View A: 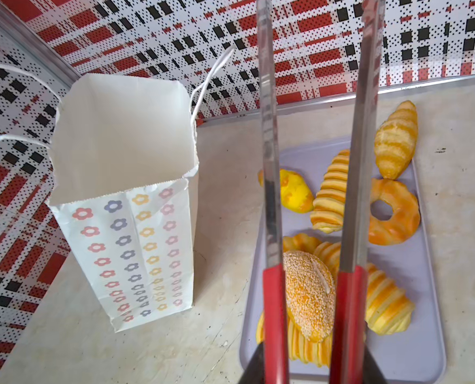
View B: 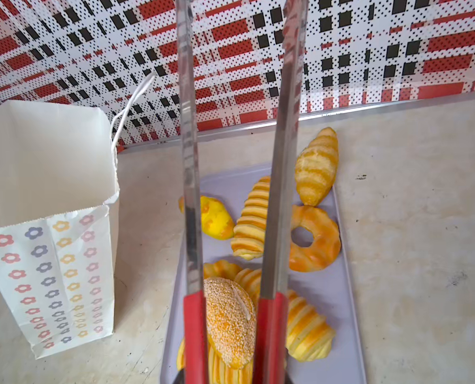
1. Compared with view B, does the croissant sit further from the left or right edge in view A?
left
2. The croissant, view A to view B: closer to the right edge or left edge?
left edge
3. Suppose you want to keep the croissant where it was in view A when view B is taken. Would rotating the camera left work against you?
no
